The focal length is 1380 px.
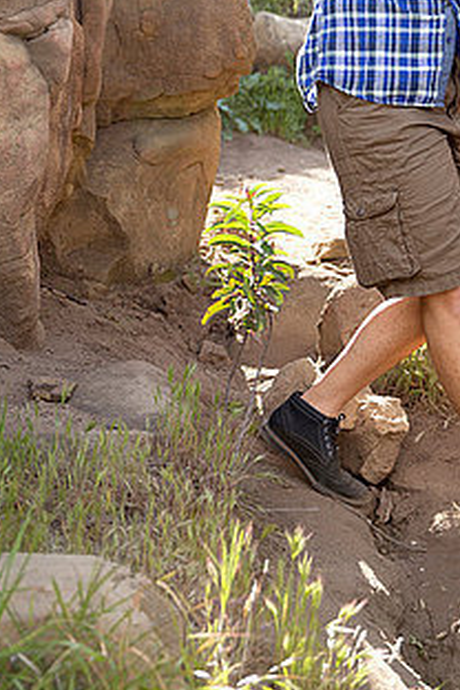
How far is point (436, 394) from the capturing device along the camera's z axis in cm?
453

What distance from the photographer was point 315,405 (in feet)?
13.2

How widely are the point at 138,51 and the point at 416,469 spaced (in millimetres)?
1887

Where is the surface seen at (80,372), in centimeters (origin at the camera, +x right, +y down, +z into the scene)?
(-46, 9, 426)

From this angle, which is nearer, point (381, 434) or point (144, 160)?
point (381, 434)

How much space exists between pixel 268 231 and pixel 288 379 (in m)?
0.56

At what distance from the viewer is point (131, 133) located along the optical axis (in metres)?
5.19

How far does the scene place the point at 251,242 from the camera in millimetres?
3983

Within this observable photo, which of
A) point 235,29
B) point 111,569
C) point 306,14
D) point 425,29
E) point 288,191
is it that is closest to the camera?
point 111,569

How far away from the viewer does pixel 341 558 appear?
12.3ft

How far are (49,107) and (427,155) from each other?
1214 mm

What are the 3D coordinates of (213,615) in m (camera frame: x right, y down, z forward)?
(-0.04, 0.59, 3.06)

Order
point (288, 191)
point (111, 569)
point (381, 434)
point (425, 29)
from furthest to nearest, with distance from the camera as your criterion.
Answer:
point (288, 191) > point (381, 434) > point (425, 29) > point (111, 569)

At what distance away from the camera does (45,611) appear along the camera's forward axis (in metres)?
2.59

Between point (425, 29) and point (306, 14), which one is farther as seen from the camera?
point (306, 14)

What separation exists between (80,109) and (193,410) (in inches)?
54.7

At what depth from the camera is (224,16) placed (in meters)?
5.07

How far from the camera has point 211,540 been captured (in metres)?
3.20

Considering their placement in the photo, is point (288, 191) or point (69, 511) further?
point (288, 191)

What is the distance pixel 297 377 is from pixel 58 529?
127 cm

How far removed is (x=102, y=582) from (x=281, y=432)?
1473 mm

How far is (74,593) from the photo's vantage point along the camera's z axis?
2.63 m

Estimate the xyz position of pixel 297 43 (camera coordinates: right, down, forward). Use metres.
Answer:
(0.41, -1.82, 8.25)
